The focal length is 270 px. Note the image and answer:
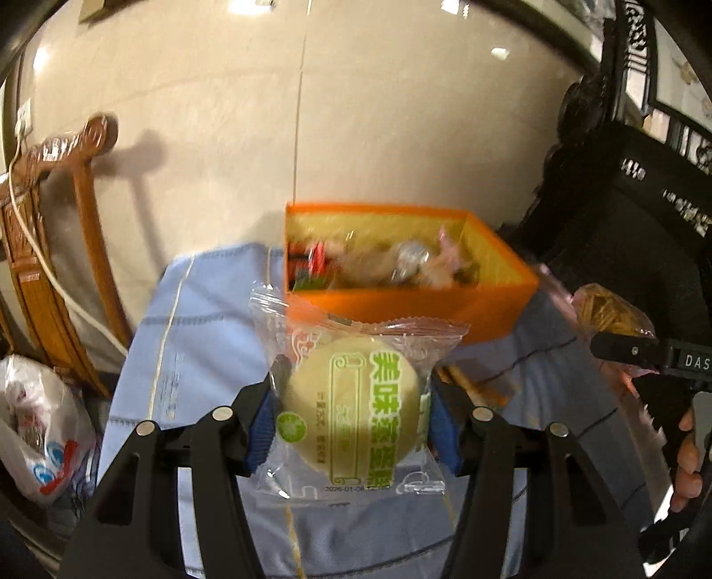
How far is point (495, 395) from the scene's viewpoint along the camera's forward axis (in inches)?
12.31

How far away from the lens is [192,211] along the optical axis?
425 millimetres

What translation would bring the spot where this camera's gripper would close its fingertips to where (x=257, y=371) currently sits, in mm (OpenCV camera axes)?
(-114, 60, 181)

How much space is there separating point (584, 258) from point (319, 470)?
62.2 centimetres

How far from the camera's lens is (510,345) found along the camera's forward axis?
383 mm

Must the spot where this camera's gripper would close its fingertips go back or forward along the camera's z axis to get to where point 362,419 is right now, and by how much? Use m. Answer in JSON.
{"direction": "back", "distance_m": 0.045}

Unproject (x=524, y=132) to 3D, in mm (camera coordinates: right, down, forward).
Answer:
(349, -325, 395)

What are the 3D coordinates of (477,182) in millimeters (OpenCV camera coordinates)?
(250, -220, 468)

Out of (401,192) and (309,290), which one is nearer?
(309,290)

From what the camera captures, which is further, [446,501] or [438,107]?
[438,107]

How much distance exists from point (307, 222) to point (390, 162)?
0.176 m

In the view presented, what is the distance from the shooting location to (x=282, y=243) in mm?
505

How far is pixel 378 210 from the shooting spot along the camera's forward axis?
0.438 meters

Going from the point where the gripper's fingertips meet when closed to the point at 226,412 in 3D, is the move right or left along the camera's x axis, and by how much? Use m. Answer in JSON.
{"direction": "left", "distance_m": 0.039}

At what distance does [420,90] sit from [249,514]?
0.602 m

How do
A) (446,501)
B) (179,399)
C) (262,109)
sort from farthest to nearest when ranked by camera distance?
(262,109), (179,399), (446,501)

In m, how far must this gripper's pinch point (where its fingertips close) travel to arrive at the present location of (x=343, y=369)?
0.042

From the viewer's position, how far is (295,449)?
8.7 cm

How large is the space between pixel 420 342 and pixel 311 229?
0.373 meters

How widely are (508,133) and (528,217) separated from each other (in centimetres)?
17.3

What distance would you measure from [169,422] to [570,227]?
0.787m

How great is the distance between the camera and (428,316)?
305mm

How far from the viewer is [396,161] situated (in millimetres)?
429

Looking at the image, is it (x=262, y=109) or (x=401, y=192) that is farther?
(x=401, y=192)

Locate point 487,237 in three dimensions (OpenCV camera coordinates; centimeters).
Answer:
(23.5, -9.8, 42.2)

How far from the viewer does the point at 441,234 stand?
438 mm

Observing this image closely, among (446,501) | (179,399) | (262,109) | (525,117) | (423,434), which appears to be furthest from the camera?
(525,117)
